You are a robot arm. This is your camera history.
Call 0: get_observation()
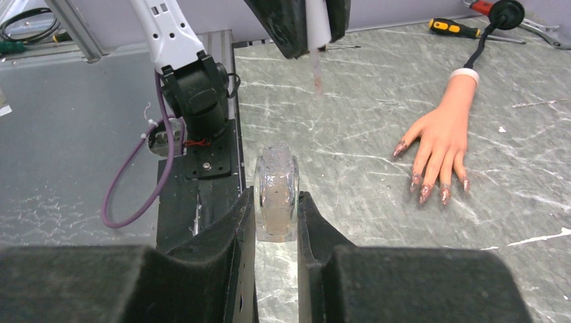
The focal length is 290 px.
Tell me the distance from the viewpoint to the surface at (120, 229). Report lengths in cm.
40.7 centimetres
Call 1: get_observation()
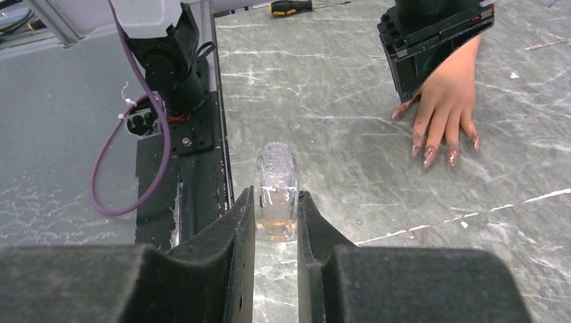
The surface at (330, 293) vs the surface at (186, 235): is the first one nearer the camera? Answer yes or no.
yes
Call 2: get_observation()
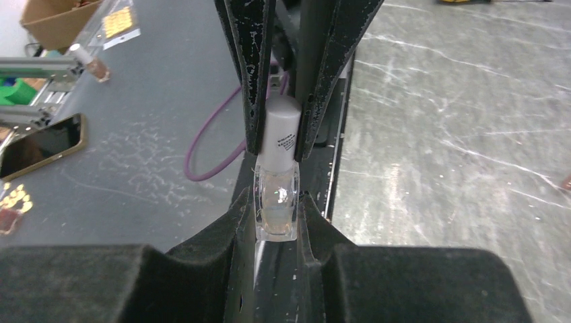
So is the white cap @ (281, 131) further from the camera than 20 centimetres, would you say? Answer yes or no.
no
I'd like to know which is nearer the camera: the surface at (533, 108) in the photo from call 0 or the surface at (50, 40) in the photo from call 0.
the surface at (533, 108) in the photo from call 0
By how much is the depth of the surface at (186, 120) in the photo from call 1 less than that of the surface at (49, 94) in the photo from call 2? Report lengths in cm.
11.6 centimetres
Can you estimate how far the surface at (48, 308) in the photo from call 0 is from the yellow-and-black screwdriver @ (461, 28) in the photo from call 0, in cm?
76.5 centimetres
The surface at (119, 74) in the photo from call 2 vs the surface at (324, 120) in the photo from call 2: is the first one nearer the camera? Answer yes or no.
no
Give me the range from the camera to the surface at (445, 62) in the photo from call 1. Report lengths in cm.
40.6 centimetres
